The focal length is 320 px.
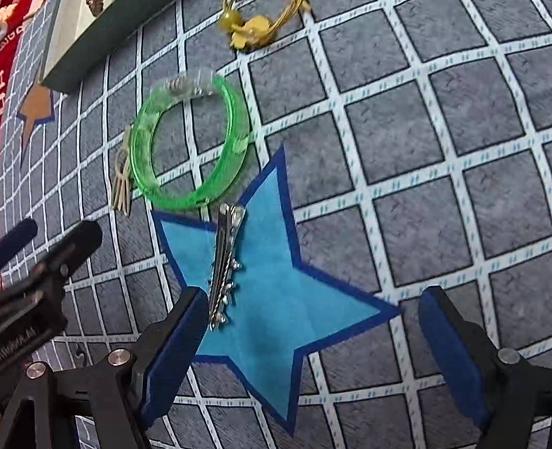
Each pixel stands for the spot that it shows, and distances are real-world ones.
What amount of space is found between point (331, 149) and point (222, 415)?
0.506ft

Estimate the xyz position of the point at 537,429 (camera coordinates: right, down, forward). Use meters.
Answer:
(0.117, 0.100, 0.088)

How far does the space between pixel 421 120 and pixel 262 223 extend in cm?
8.3

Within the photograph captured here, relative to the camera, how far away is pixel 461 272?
0.360 ft

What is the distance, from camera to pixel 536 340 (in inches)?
3.70

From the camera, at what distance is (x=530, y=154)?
96mm

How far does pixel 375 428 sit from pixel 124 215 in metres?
0.18

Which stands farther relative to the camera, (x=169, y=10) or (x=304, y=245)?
(x=169, y=10)

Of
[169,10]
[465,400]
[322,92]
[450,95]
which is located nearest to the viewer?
[465,400]

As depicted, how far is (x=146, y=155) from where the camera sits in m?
0.17

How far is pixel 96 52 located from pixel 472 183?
26.8 centimetres

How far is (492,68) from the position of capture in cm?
10.1

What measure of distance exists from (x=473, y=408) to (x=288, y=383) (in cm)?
9.8

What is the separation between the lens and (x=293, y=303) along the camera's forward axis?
0.14 m

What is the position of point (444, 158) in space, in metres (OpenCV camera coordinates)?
(0.066, -0.026, 0.112)

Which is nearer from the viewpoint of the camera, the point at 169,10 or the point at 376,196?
the point at 376,196

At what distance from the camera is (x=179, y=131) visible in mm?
168

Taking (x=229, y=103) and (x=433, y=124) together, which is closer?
(x=433, y=124)

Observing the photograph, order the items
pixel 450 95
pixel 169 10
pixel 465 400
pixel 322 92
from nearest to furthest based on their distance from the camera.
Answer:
pixel 465 400, pixel 450 95, pixel 322 92, pixel 169 10

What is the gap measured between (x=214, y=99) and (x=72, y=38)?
0.23 m

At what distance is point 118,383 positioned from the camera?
68 millimetres

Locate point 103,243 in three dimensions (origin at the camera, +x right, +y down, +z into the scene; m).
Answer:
(-0.120, 0.014, 0.198)

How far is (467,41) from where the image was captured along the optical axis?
10.4cm
